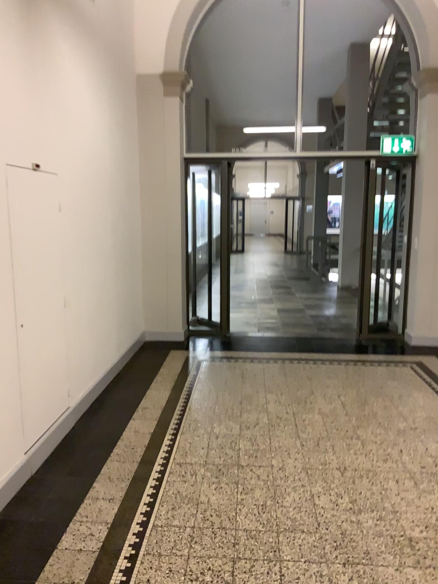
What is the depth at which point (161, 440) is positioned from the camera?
124 inches

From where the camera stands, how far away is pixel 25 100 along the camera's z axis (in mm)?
2725

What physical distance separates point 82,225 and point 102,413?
1401 mm

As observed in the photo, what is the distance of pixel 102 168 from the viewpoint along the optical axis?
14.0ft

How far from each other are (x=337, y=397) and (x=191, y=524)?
191 centimetres

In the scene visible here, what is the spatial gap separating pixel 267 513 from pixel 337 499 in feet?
1.27

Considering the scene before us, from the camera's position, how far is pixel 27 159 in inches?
109

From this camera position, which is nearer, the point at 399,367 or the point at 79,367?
the point at 79,367

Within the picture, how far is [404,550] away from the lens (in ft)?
7.07

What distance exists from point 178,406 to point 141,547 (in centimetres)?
155

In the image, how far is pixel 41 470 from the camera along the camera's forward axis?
281 centimetres

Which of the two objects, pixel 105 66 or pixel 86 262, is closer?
pixel 86 262

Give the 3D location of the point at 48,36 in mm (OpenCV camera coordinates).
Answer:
(-1062, -1554, 3043)

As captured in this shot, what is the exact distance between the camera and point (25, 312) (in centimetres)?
273

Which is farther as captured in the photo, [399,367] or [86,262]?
[399,367]

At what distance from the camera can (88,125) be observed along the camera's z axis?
386cm

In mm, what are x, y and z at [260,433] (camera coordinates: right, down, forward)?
(280, 988, 3260)

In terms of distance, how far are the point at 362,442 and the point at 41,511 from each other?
6.34 ft

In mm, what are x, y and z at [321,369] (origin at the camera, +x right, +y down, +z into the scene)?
(959, 778, 4516)

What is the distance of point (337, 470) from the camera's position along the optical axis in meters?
2.79

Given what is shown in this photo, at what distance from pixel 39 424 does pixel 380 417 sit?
7.58 feet

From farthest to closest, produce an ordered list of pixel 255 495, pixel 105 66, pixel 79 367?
pixel 105 66, pixel 79 367, pixel 255 495

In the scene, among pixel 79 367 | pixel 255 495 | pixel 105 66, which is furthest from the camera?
pixel 105 66
